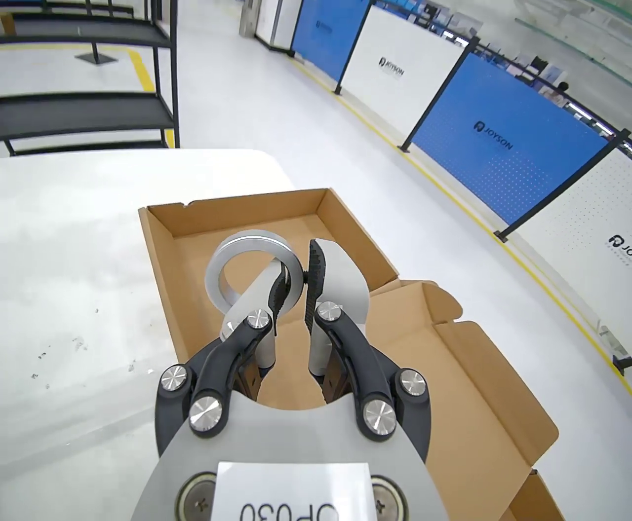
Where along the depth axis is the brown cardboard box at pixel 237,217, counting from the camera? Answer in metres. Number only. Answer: 0.393
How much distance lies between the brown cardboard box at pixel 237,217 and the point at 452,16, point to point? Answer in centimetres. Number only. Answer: 459.8
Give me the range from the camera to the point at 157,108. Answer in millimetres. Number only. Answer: 1140
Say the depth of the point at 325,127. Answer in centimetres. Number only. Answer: 237.0
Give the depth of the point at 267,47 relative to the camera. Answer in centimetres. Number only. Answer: 364.5
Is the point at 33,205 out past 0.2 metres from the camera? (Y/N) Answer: Y
